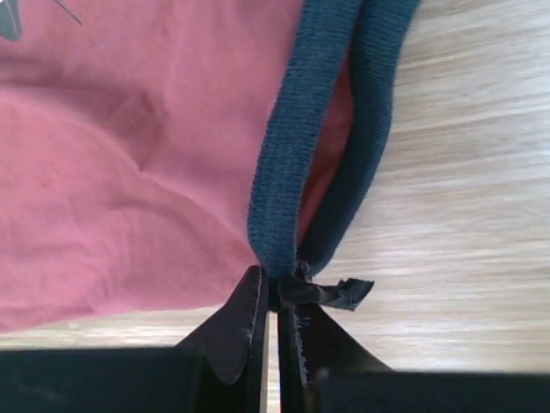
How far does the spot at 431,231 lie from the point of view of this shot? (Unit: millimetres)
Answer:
roughly 178 millimetres
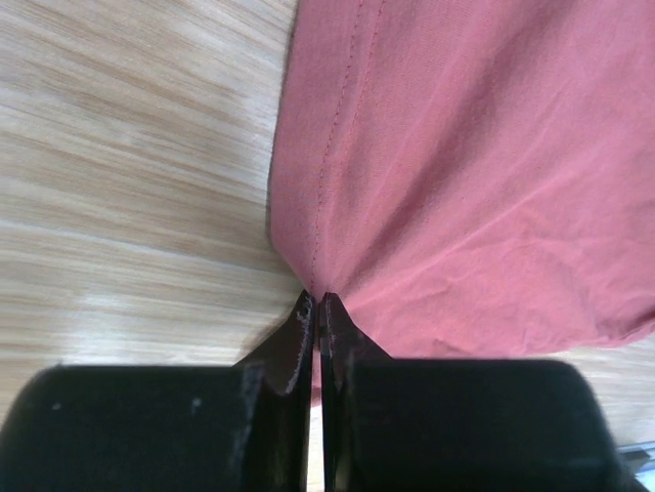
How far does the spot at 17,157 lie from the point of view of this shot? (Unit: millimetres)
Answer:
roughly 93 millimetres
